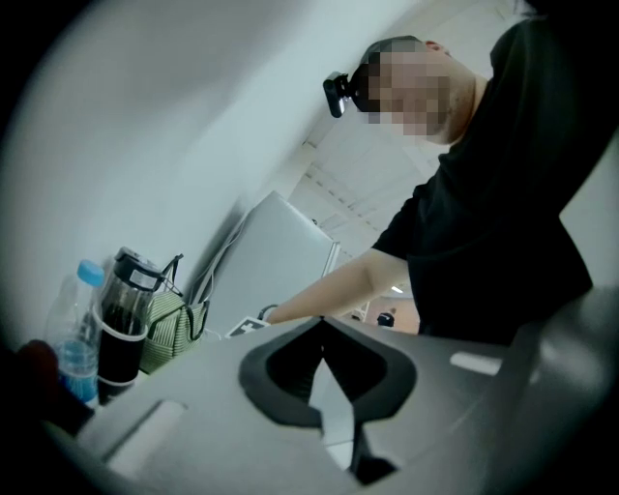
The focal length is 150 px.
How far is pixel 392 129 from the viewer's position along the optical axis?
1.074 m

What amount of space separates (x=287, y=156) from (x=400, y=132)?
1.132 metres

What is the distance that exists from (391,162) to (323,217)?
1.760 meters

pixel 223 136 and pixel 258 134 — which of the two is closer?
pixel 223 136

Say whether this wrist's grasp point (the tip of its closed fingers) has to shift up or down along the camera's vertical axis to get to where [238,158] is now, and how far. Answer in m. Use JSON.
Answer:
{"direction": "up", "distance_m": 0.321}

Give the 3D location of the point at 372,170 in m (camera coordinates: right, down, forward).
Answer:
(0.794, -1.011, 1.745)

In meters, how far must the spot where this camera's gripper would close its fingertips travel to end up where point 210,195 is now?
0.433

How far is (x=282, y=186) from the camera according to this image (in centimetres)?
138.0

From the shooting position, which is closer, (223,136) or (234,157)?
(223,136)

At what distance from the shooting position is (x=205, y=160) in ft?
0.765

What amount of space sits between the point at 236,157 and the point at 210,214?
0.680 ft

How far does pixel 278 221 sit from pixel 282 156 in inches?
27.74

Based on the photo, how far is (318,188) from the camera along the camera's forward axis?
232.6 cm

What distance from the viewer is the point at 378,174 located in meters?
1.760

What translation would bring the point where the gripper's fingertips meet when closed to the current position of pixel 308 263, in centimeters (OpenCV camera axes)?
(-3.5, 3.8, 65.1)

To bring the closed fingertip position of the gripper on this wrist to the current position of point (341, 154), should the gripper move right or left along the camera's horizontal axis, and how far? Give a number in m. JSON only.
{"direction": "right", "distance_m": 0.364}

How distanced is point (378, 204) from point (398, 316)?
3.693m

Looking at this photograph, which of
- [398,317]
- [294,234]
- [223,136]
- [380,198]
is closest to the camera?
[223,136]

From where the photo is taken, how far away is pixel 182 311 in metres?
0.281

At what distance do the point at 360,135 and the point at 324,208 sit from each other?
153.3cm

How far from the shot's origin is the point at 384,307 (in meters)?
4.359

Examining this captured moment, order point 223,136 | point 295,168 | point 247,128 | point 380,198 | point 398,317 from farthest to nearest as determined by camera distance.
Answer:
point 398,317 > point 380,198 > point 295,168 > point 247,128 > point 223,136

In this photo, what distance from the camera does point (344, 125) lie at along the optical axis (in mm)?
1355

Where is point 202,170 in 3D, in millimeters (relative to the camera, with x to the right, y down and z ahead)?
(-234, -160, 246)

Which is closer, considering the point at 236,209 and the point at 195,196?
the point at 195,196

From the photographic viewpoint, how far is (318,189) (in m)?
2.325

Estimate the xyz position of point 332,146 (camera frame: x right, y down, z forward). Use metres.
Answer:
(0.241, -1.276, 1.647)
